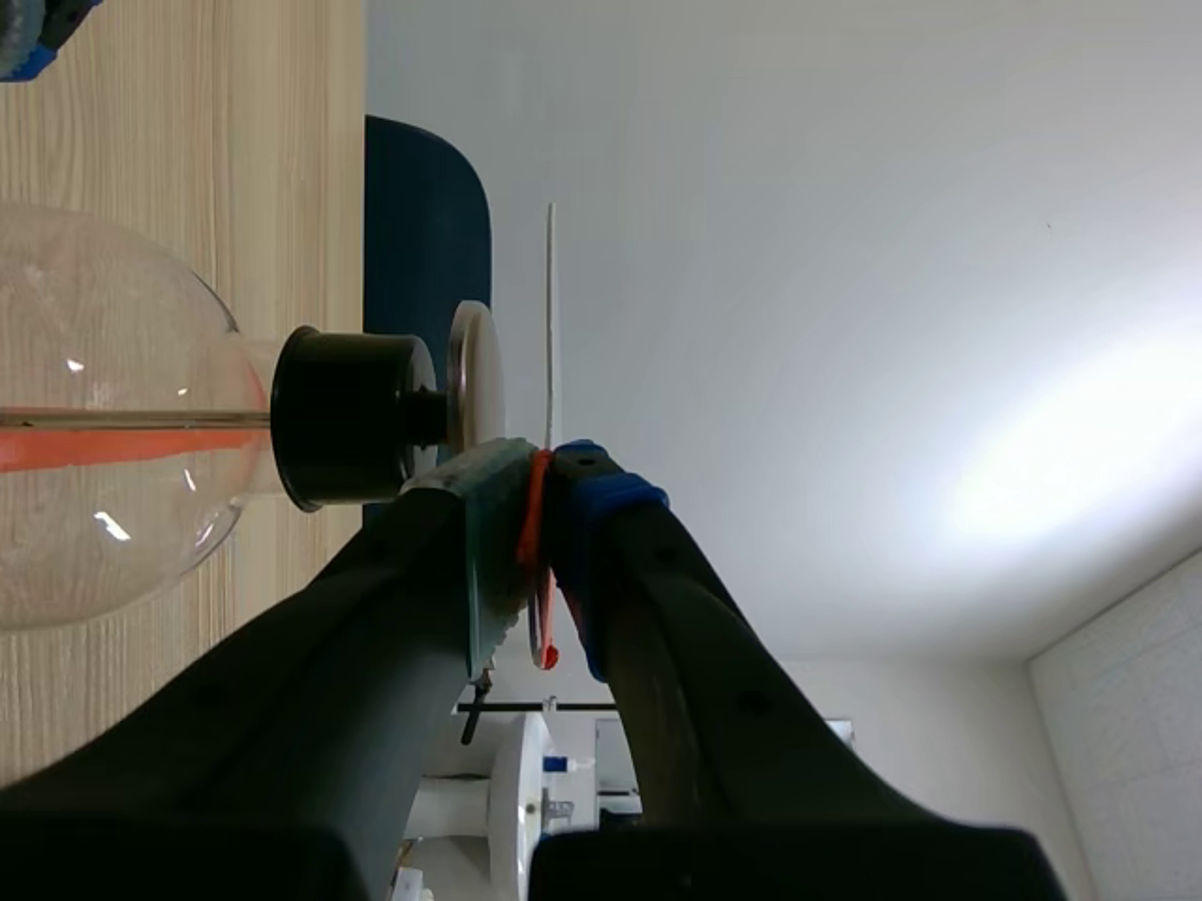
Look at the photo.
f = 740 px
Tell me the width of the black stopper at column 357, row 404 in the real world.
A) 3.3 cm
B) 5.8 cm

A

What's the z-distance of the black stopper at column 357, row 404 from the camera?
A) 14.4 cm
B) 7.0 cm
C) 61.0 cm
D) 29.7 cm

A

